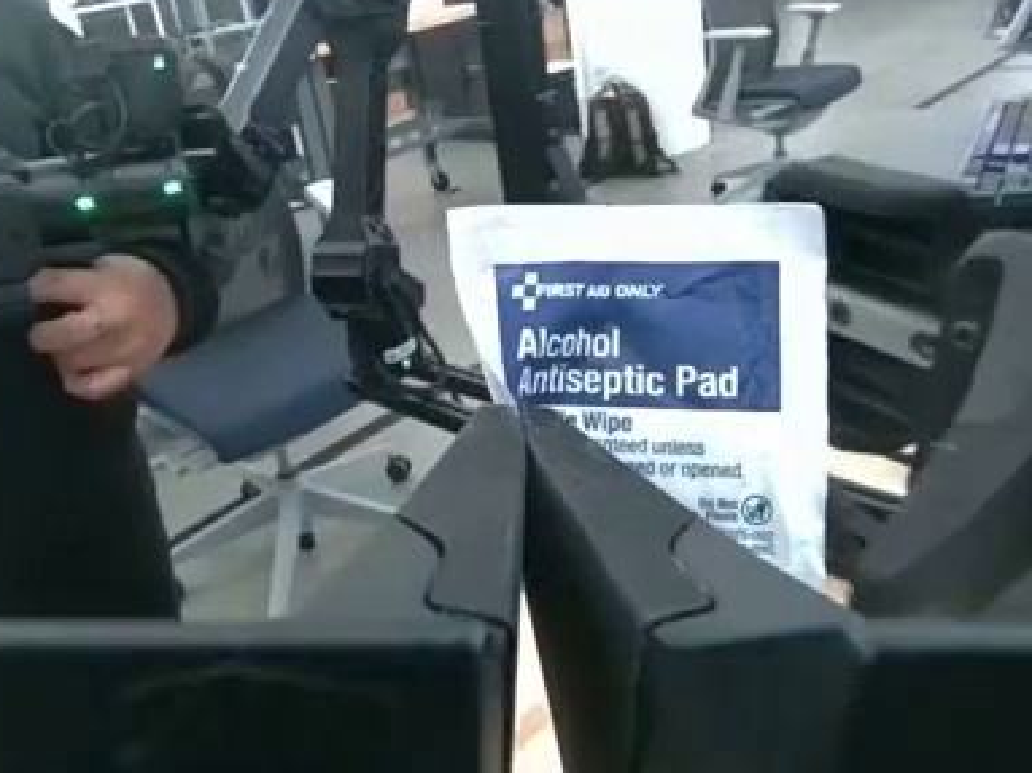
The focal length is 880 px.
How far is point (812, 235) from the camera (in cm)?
11.0
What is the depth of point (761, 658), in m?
0.044
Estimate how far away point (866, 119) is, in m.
3.436
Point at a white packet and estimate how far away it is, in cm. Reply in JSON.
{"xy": [650, 373], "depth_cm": 11.4}
